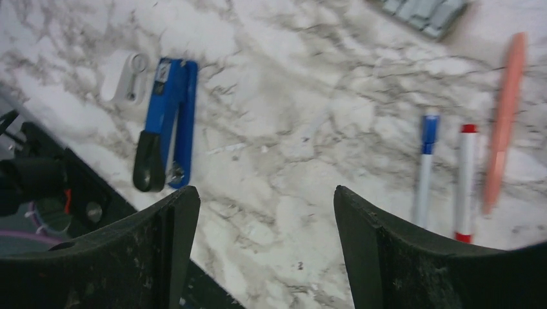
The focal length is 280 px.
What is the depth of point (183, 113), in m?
0.32
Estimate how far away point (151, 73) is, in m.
0.34
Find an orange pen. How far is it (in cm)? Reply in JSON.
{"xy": [507, 104], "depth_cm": 21.4}
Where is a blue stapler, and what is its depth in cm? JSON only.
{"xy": [162, 167], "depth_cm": 29.6}
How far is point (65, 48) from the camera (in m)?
0.39
